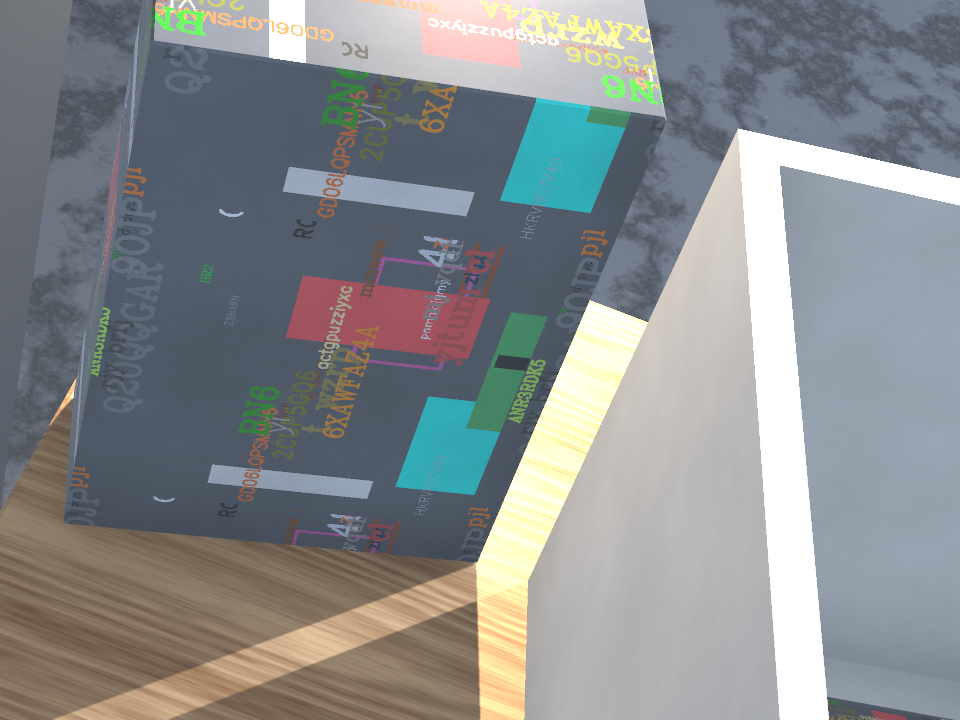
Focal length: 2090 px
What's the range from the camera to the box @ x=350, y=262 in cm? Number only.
62.1

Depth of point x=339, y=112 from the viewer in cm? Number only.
57.6

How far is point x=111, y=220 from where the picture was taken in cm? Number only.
63.6

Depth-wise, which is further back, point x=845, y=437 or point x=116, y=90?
point x=116, y=90

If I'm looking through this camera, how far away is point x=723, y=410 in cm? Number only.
54.3

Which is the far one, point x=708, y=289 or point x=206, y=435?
point x=206, y=435

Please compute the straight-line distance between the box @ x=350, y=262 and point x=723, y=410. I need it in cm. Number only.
13.5

